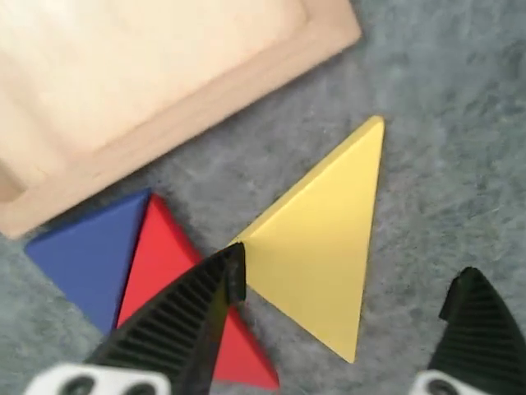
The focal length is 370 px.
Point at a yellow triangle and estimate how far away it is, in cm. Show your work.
Position in the image: (307, 244)
Edge pixels: (251, 224), (369, 239)
Apparent span = √((369 − 251)² + (239 − 224)²) = 119 px
Physical span ≈ 4.2 cm
Distance from the camera = focal length × physical span / apparent span = 370 × 4.2 / 119 = 13.1 cm
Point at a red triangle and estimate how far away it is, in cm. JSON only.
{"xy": [165, 254], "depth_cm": 13.2}
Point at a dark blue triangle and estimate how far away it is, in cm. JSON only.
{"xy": [86, 257], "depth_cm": 13.0}
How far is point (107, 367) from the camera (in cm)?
7.6
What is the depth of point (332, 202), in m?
0.124
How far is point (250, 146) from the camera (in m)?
0.124
